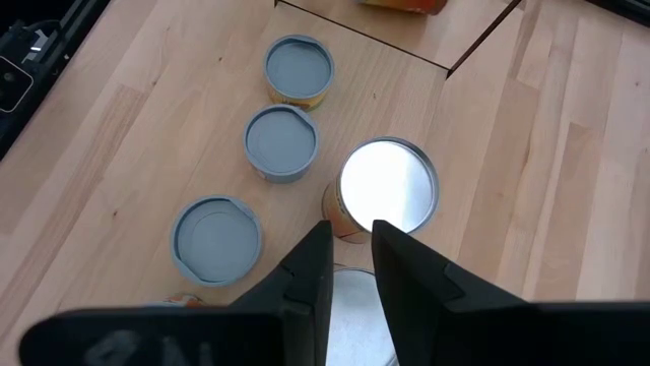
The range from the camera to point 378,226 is 10.2 centimeters.
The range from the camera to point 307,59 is 30.5 centimeters.
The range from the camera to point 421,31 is 41.4 centimeters.
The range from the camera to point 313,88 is 29.9 centimeters.
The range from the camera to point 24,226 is 31.2 centimeters.
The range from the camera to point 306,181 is 31.0 centimeters.
